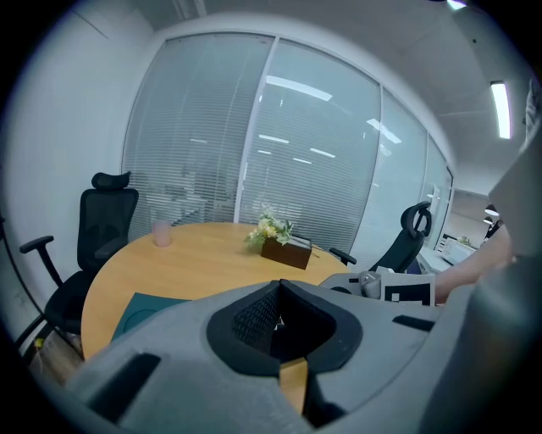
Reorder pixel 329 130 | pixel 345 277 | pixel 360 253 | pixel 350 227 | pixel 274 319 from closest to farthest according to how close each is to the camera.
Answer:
pixel 274 319 < pixel 345 277 < pixel 329 130 < pixel 350 227 < pixel 360 253

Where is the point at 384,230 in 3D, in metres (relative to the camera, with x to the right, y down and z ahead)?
(1.208, 0.148, 1.131)

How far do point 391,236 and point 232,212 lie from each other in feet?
5.63

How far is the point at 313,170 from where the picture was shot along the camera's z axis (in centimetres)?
88.7

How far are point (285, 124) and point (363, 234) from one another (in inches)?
46.74

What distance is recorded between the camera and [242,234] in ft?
2.37

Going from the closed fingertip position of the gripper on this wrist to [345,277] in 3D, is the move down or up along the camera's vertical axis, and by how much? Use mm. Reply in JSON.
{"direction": "down", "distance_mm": 42}

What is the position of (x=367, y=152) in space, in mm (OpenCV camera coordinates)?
(808, -558, 895)

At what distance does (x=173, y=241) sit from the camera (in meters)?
0.48

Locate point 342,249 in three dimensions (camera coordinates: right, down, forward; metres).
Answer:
(0.656, 0.315, 1.115)

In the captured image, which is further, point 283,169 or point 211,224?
point 283,169

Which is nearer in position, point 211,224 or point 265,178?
point 211,224

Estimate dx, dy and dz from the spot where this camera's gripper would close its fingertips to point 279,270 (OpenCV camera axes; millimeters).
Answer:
(13, 153, 355)

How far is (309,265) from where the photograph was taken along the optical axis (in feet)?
1.76

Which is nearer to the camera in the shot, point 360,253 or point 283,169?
point 283,169

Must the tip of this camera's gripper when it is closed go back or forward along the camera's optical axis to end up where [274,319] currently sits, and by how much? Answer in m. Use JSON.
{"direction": "back", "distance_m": 0.022}

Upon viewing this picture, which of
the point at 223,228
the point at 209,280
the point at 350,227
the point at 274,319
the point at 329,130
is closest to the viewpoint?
the point at 274,319

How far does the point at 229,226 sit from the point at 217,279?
0.47 meters

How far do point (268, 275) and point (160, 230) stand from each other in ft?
1.49

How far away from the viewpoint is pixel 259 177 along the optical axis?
2.803 feet

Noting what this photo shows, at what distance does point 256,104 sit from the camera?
70.5cm

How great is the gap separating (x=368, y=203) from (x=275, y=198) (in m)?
0.86

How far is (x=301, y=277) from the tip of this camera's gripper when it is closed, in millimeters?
392

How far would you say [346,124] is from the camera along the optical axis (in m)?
0.81

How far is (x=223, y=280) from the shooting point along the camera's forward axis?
355 mm

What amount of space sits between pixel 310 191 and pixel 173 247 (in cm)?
89.7

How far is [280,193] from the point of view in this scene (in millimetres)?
902
